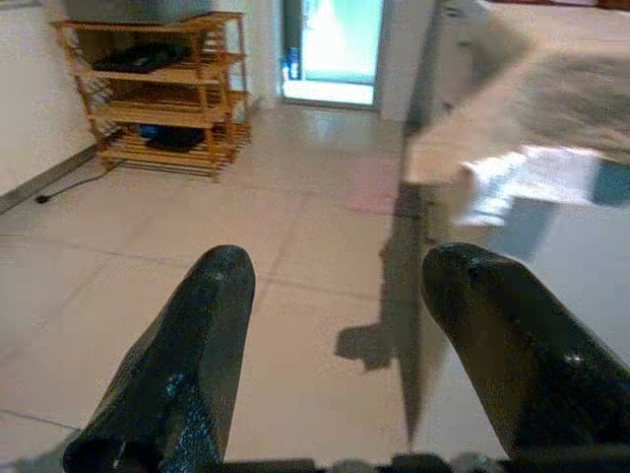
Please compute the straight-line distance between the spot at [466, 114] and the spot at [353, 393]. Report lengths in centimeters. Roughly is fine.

71 cm

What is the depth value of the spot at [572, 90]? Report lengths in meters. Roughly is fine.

0.35 m

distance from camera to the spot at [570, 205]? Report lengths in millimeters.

434 mm

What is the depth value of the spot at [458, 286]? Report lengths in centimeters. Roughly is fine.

9 cm

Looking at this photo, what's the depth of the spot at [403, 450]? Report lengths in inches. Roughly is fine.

32 in

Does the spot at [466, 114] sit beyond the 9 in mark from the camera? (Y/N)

Y

